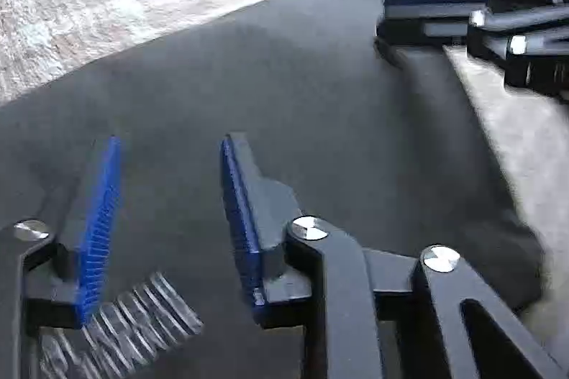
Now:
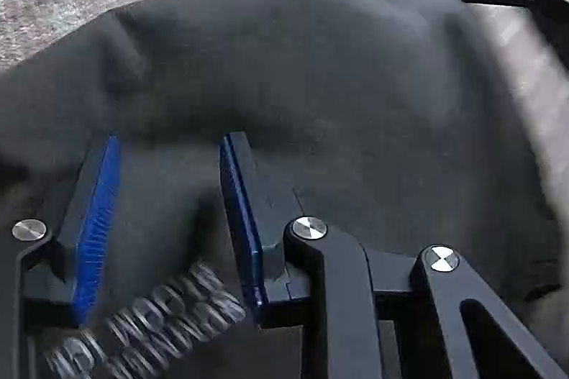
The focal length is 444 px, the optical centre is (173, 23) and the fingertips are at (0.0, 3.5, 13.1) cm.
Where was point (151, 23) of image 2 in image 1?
[129, 67]
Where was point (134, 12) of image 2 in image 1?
[111, 61]
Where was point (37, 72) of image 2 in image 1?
[27, 112]
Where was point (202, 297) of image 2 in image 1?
[165, 311]
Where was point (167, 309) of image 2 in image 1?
[134, 320]
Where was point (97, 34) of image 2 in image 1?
[79, 79]
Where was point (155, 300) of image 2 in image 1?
[124, 312]
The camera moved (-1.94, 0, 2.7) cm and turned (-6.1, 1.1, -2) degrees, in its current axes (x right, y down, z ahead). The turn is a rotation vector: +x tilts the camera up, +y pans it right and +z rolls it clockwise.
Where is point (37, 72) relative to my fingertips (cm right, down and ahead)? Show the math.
Match in image 1: (27, 112)
Lens distortion: too large to triangulate
Estimated depth ≈ 14.3 cm
Right of the camera = (x − centre x) × depth ÷ focal length = (37 − 173) × 14.3 ÷ 444 = -4.4 cm
Down from the camera = (y − centre y) × depth ÷ focal length = (72 − 23) × 14.3 ÷ 444 = 1.6 cm
Offset = (right, down, depth) − fingertips = (-4.4, 1.6, 14.3) − (0.0, 3.5, 13.1) = (-4.4, -1.9, 1.2) cm
Between the fingers? no
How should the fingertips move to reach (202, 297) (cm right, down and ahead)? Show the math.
Match in image 1: (165, 311)
Lens distortion: too large to triangulate
Estimated depth ≈ 11.4 cm
Right of the camera ≈ 0.9 cm
Down from the camera ≈ 8.2 cm
Offset = (right, down, depth) − fingertips = (0.9, 8.2, 11.4) − (0.0, 3.5, 13.1) = (0.9, 4.7, -1.7) cm
Between the fingers? no
